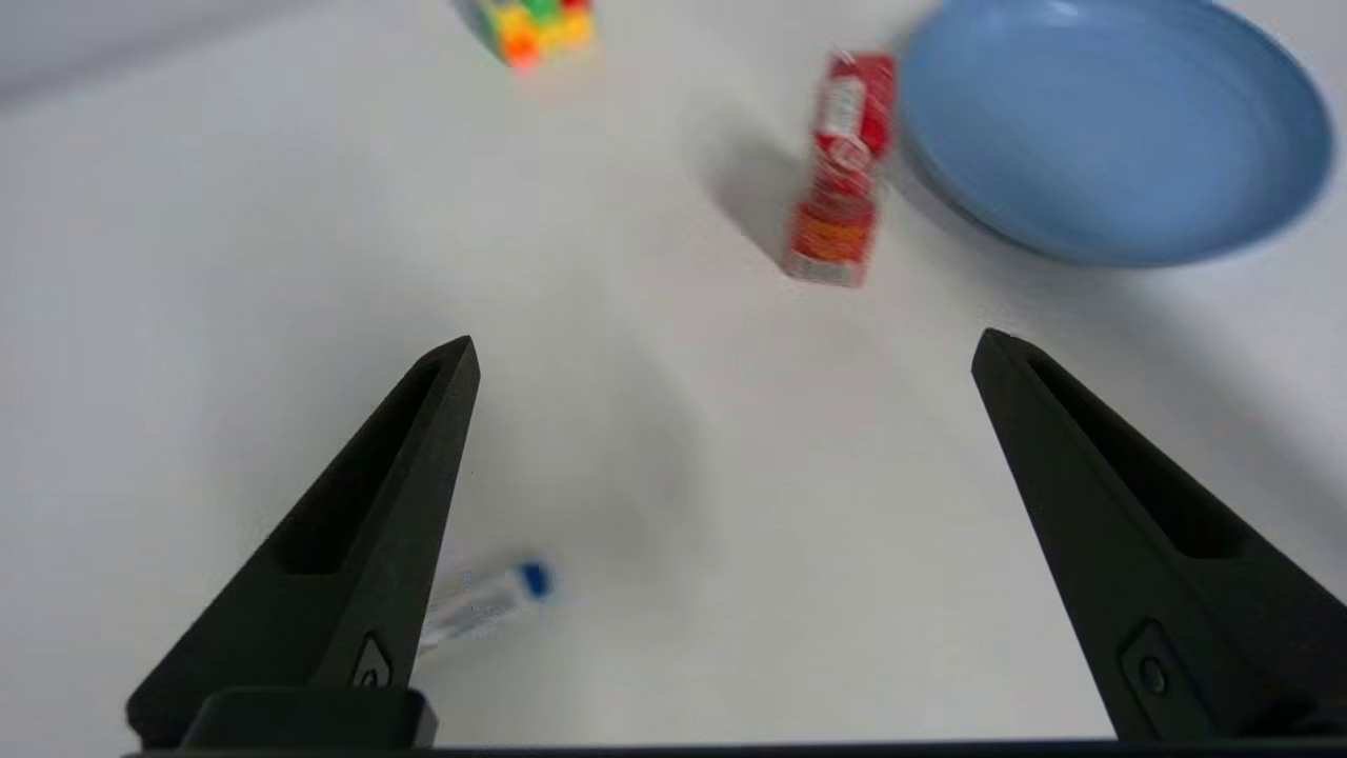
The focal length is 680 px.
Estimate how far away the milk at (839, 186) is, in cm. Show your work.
True size ~ 9.6 cm
Opposite edges: (821, 282), (865, 51)
Apparent size = sqrt((865 - 821)**2 + (282 - 51)**2) = 235 px
Distance from the camera = focal length * true size / apparent size = 680 * 9.6 / 235 = 27.8 cm
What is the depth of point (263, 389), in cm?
30.3
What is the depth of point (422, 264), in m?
0.333
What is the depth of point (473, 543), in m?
0.268
